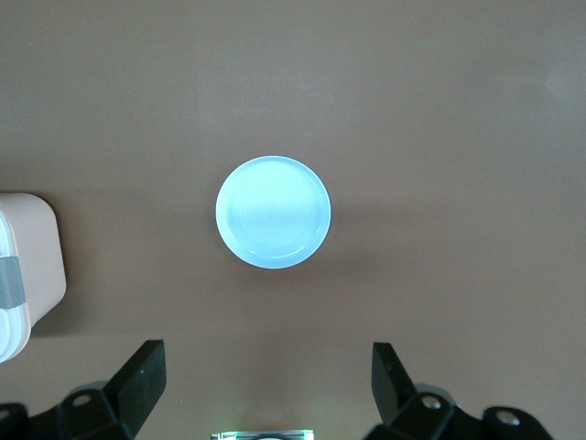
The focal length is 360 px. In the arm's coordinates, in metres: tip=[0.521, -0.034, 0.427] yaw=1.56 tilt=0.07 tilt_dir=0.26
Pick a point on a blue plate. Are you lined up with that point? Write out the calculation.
Blue plate: at (274, 214)
Where the gripper would land: (281, 210)
Error right in the image: about -0.012 m
Error up in the image: about -0.007 m
Image right, in the arm's axes = (cos(yaw), sin(yaw)) = (cos(1.56), sin(1.56)) = (0.011, 1.000)
Image up, in the arm's axes = (-sin(yaw), cos(yaw)) = (-1.000, 0.011)
Move = error right * image right + error up * image up = -0.012 * (0.011, 1.000) + (-0.007) * (-1.000, 0.011) = (0.007, -0.012) m
New position = tip + move = (0.521, -0.034) + (0.007, -0.012) = (0.528, -0.046) m
Distance to move = sqrt(0.007^2 + (-0.012)^2) = 0.014 m
Lined up (within 0.02 m)? 0.014 < 0.02, so yes
